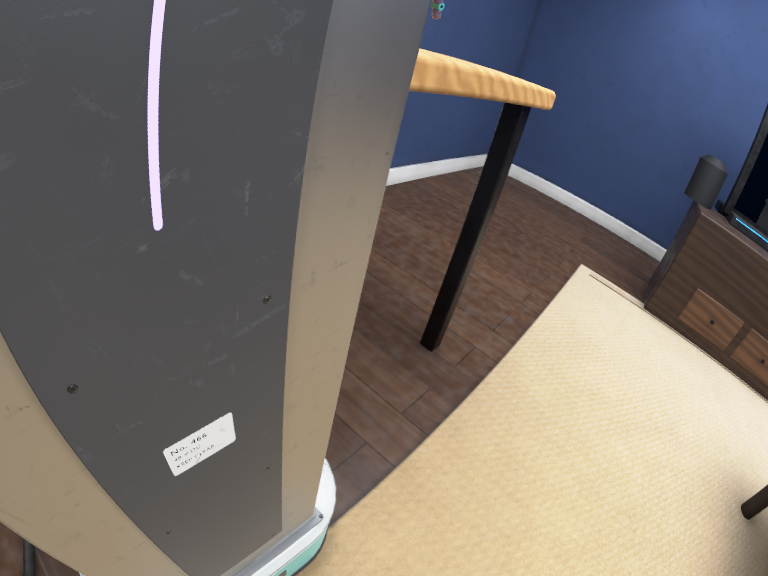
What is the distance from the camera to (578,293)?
64.54 inches

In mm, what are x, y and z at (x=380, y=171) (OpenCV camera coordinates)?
(-2, -59, 192)

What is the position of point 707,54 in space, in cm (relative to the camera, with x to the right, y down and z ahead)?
(218.6, -157.8, 167.1)

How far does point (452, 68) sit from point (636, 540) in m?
1.12

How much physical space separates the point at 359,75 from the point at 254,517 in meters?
0.36

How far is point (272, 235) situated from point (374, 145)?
0.07 metres

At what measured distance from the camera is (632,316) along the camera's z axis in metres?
1.60

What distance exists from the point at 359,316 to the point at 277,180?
110.6 centimetres

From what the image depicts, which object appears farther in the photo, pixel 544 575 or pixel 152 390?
pixel 544 575

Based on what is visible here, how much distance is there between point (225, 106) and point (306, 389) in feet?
0.65

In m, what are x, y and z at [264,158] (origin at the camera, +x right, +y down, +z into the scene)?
(-0.043, -0.047, 0.132)

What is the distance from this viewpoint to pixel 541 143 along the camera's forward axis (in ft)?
9.11

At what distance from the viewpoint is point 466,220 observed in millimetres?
940

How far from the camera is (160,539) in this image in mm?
206

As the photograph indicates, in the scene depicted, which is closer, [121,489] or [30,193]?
[30,193]

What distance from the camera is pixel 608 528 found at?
2.437 ft

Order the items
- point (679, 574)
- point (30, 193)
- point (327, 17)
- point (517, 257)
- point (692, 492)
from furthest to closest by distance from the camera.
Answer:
point (517, 257)
point (692, 492)
point (679, 574)
point (327, 17)
point (30, 193)

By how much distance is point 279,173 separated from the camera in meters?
0.14

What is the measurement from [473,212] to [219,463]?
0.82 m

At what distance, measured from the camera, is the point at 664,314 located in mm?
1604

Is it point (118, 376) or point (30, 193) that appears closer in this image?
point (30, 193)

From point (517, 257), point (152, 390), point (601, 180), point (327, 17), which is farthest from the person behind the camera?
point (601, 180)

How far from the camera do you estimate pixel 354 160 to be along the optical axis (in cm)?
17.3
